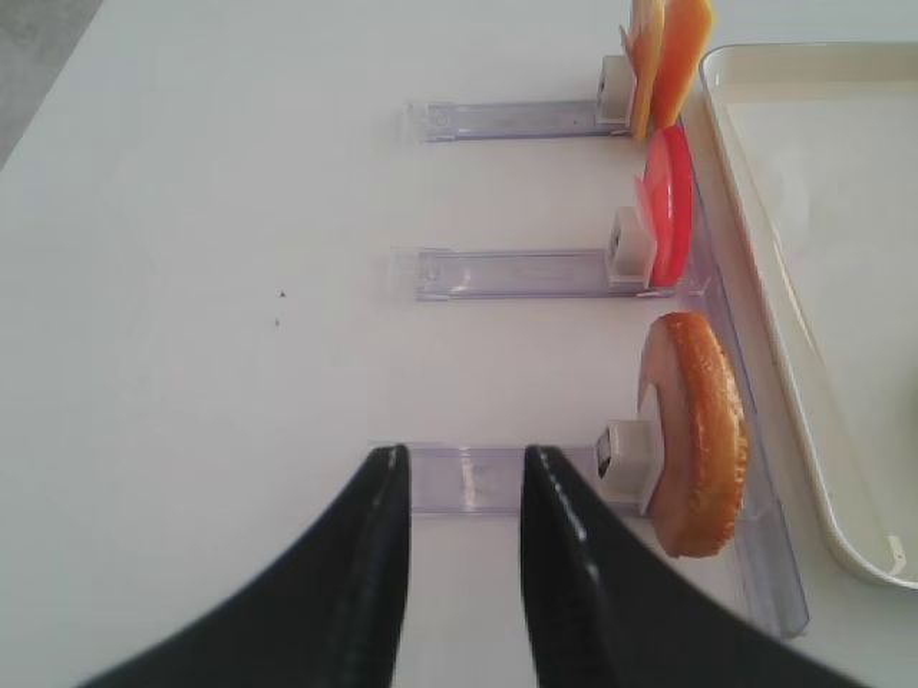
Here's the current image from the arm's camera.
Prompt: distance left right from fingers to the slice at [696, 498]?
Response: 8.0 centimetres to the right

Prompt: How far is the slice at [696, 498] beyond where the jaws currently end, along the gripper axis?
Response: approx. 9.7 centimetres

